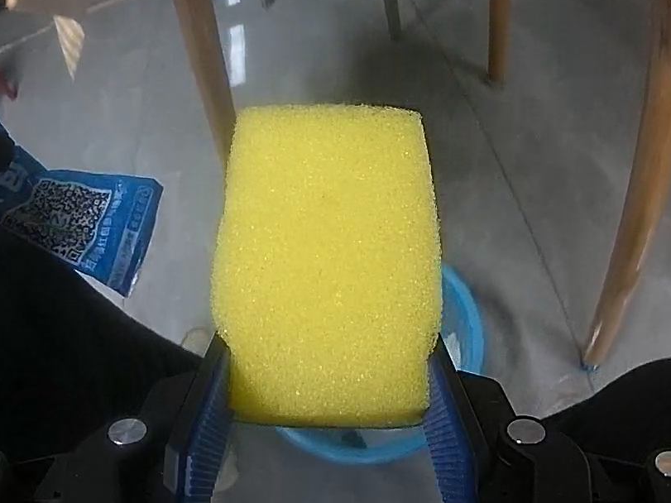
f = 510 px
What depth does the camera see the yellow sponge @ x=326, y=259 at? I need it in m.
Close to 0.124 meters.
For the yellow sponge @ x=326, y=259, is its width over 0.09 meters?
No
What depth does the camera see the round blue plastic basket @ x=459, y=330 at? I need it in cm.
I'd say 65.6 centimeters.
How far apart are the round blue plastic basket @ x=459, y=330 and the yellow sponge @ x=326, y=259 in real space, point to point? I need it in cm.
~57.8 centimeters
